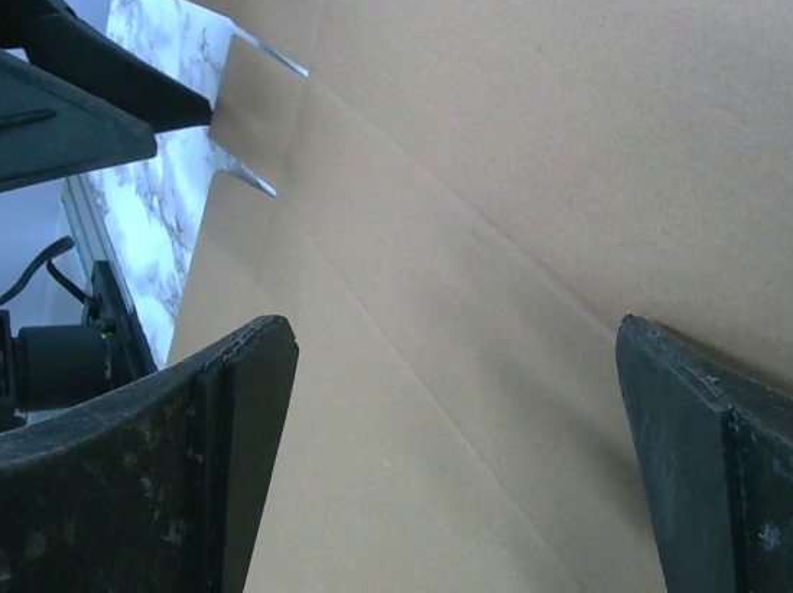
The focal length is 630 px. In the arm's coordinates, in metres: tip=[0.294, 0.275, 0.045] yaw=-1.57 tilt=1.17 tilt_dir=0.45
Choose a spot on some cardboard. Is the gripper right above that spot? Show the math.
Cardboard: at (708, 117)
Going straight down, the gripper lands at: (549, 327)
Offset right in the picture: about 0.049 m
Offset up in the picture: about 0.047 m
Picture right, in the arm's axes = (cos(yaw), sin(yaw)) = (cos(-1.57), sin(-1.57)) = (0.001, -1.000)
Picture up, in the arm's axes = (-sin(yaw), cos(yaw)) = (1.000, 0.001)
Move = offset right * picture right + offset up * picture up = 0.049 * (0.001, -1.000) + 0.047 * (1.000, 0.001) = (0.047, -0.049) m
Target = tip + move = (0.294, 0.275) + (0.047, -0.049) = (0.341, 0.226) m
Distance to move = sqrt(0.047^2 + (-0.049)^2) = 0.068 m
Lined up (within 0.02 m)? 0.068 >= 0.02, so no
